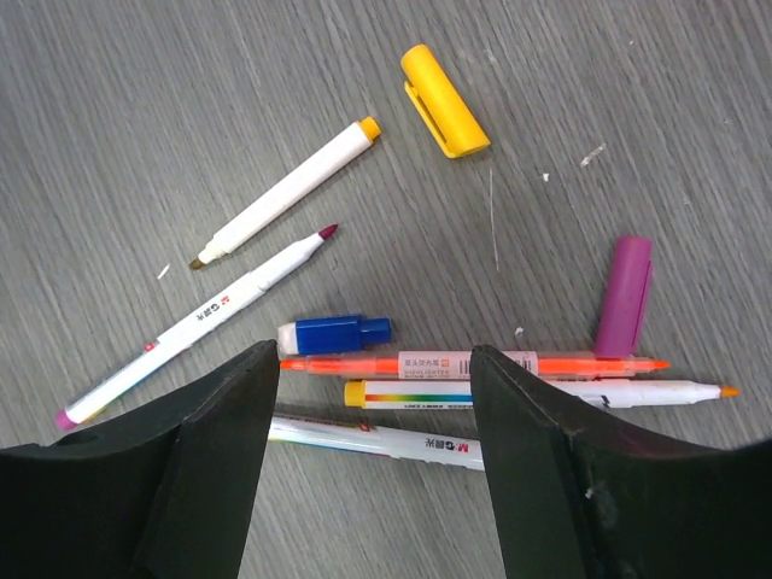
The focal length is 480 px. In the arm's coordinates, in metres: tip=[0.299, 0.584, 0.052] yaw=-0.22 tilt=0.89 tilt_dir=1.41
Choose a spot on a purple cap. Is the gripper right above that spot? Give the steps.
Purple cap: at (620, 325)
Where the gripper would land: (378, 345)
Gap right in the picture ≈ 0.082 m
Gap up in the picture ≈ 0.007 m
Picture right, in the arm's axes = (cos(yaw), sin(yaw)) = (cos(-0.22), sin(-0.22)) = (0.976, -0.218)
Picture up, in the arm's axes = (-sin(yaw), cos(yaw)) = (0.218, 0.976)
Move = gap right × picture right + gap up × picture up = 0.082 × (0.976, -0.218) + 0.007 × (0.218, 0.976) = (0.082, -0.011) m
Target = tip + move = (0.299, 0.584) + (0.082, -0.011) = (0.381, 0.573) m
Distance to move = √(0.082² + (-0.011)²) = 0.083 m
Lined up (within 0.02 m)? 0.083 ≥ 0.02, so no
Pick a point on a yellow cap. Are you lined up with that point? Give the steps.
Yellow cap: at (446, 113)
Where the gripper would land: (378, 345)
Gap right in the picture ≈ 0.025 m
Gap up in the picture ≈ 0.079 m
Picture right, in the arm's axes = (cos(yaw), sin(yaw)) = (cos(-0.22), sin(-0.22)) = (0.976, -0.218)
Picture up, in the arm's axes = (-sin(yaw), cos(yaw)) = (0.218, 0.976)
Move = gap right × picture right + gap up × picture up = 0.025 × (0.976, -0.218) + 0.079 × (0.218, 0.976) = (0.042, 0.072) m
Target = tip + move = (0.299, 0.584) + (0.042, 0.072) = (0.341, 0.656) m
Distance to move = √(0.042² + 0.072²) = 0.083 m
Lined up (within 0.02 m)? 0.083 ≥ 0.02, so no
